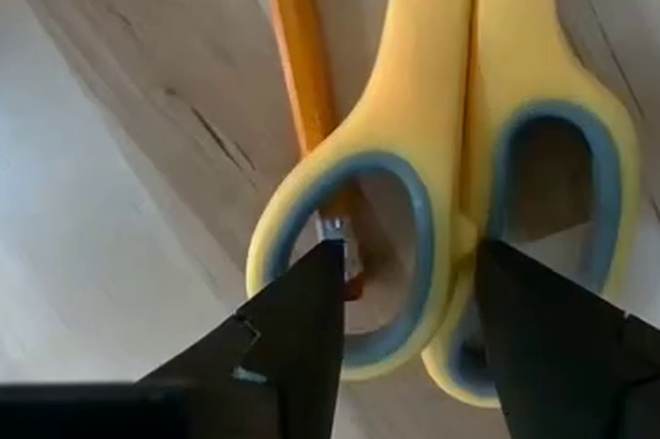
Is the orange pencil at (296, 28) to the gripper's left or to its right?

Left.

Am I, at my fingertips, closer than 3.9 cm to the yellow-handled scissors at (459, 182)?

Yes.

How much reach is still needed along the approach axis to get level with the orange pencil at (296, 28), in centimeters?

Around 1.3 cm.

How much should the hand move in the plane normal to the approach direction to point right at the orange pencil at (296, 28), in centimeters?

2.3 cm left, 4.3 cm up.

